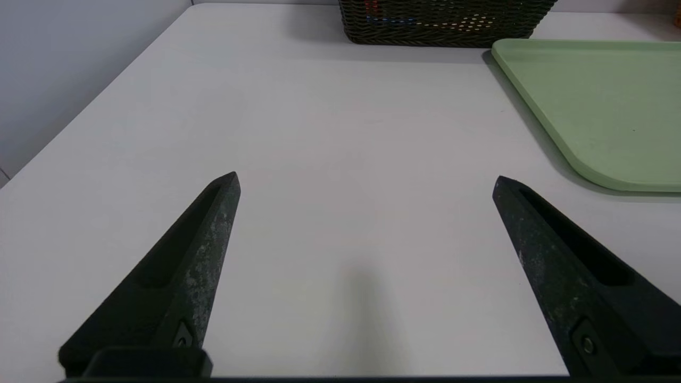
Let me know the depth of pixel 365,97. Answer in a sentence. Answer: The distance from the camera to pixel 365,97 is 0.343 metres.
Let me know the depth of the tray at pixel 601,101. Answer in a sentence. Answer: The distance from the camera to the tray at pixel 601,101 is 0.342 metres.
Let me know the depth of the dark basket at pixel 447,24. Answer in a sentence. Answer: The distance from the camera to the dark basket at pixel 447,24 is 0.411 metres.
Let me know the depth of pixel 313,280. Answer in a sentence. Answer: The distance from the camera to pixel 313,280 is 0.196 metres.
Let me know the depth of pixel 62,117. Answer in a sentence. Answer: The distance from the camera to pixel 62,117 is 0.337 metres.
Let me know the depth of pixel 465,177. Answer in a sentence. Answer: The distance from the camera to pixel 465,177 is 0.260 metres.
